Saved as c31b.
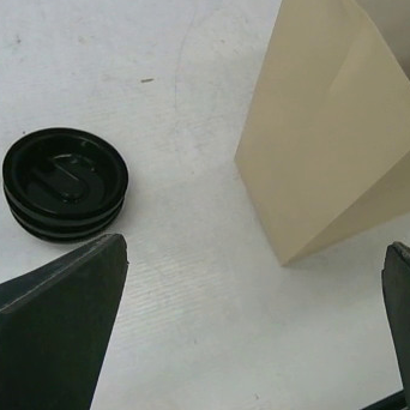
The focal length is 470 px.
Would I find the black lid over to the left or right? Left
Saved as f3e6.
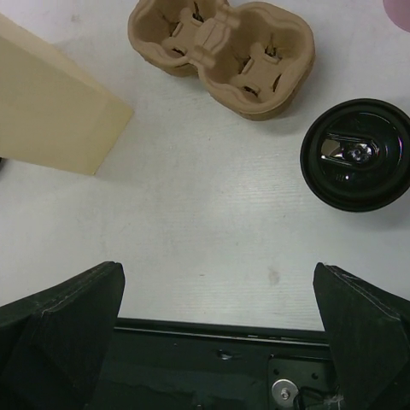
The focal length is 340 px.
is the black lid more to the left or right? Right
